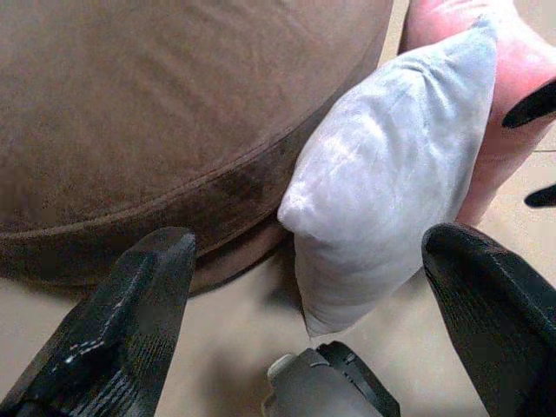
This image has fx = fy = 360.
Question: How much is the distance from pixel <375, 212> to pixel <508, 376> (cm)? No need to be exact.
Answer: 21 centimeters.

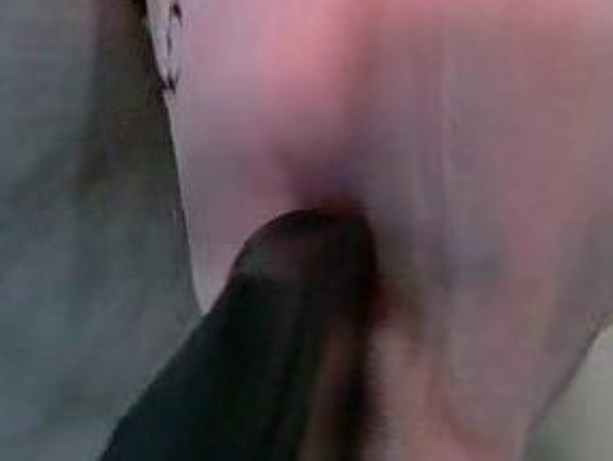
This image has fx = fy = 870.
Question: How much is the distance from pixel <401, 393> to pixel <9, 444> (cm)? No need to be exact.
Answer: 16 centimeters.

